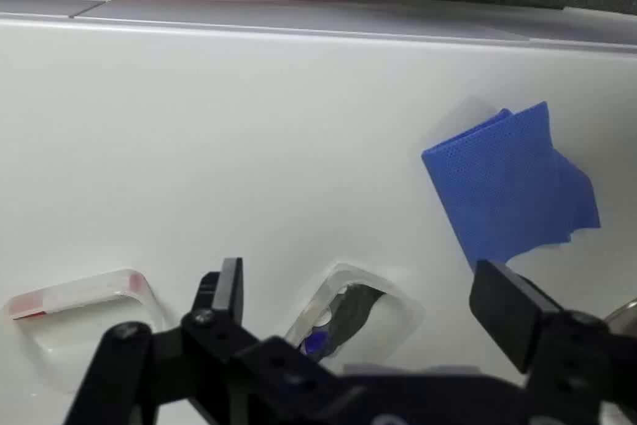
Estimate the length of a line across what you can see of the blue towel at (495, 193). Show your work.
Real span ~ 12.6 cm
Edges: (447, 215), (568, 161)
Span in pixels = sqrt((568 - 447)**2 + (215 - 161)**2) = 133 px
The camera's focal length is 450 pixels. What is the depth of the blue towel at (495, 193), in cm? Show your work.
Depth = focal length * real span / span in pixels = 450 * 12.6 / 133 = 42.6 cm
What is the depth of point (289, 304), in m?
0.507
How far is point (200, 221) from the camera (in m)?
0.433
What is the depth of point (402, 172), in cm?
43.7
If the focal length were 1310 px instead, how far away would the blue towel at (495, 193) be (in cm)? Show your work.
Depth = focal length * real span / span in pixels = 1310 * 12.6 / 133 = 124.1 cm
